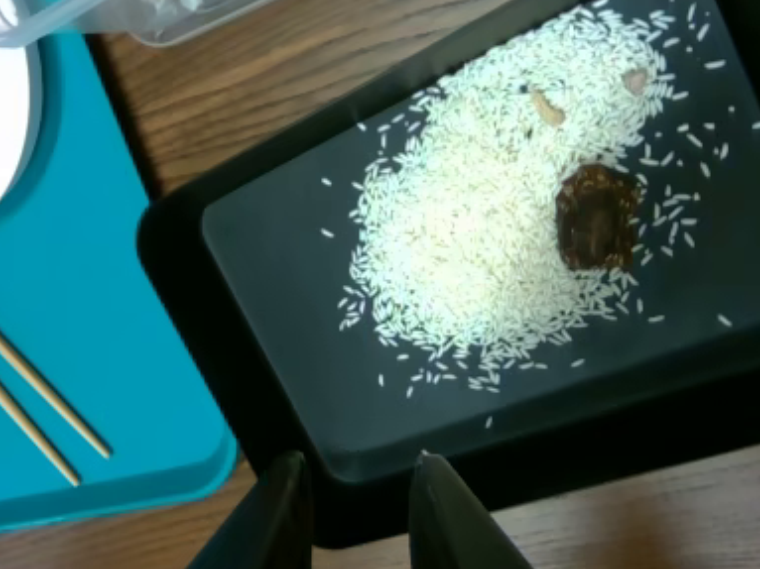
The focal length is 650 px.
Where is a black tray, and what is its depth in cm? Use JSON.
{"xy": [687, 393], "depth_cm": 27.6}
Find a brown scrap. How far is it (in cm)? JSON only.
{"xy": [598, 195], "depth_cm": 24.9}
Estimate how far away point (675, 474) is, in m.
0.29
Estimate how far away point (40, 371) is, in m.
0.38
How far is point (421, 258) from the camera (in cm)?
29.6
